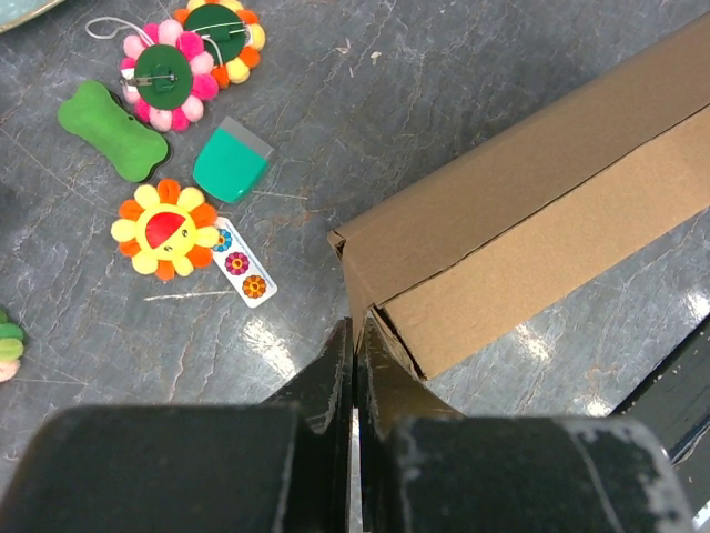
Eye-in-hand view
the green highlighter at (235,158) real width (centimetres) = 4
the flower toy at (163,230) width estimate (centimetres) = 6
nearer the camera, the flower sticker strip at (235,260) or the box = box
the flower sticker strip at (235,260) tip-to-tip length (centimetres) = 6
